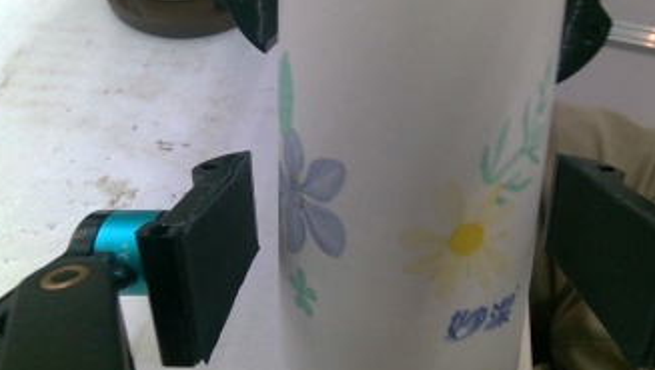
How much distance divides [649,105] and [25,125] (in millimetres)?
1213

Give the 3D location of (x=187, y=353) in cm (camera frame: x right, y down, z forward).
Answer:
(-2.4, 2.9, 7.9)

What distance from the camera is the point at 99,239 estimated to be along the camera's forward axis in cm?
8.1

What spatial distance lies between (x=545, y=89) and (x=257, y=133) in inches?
6.75

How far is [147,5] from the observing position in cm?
25.5

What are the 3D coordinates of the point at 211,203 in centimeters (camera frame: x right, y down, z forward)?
(-2.2, 0.3, 8.5)

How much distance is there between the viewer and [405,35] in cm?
6.2

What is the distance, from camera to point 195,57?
25.1cm

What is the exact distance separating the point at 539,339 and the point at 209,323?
30.5 cm

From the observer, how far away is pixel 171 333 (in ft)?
0.254

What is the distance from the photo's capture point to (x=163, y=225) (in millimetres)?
77

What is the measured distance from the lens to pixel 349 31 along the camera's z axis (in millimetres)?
65

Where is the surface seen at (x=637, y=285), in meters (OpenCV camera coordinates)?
(0.052, 0.017, 0.069)

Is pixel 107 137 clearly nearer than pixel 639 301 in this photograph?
No

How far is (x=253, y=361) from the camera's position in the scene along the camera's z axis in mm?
172

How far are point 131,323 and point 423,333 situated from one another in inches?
5.69

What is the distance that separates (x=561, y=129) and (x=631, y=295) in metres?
0.293

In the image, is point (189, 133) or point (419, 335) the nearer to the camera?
point (419, 335)

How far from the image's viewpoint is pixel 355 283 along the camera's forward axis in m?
0.074

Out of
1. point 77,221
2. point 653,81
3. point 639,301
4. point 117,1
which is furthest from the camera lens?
point 653,81

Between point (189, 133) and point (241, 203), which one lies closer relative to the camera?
point (241, 203)

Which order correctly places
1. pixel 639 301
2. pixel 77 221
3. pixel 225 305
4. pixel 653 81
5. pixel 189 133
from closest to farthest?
pixel 639 301, pixel 225 305, pixel 77 221, pixel 189 133, pixel 653 81
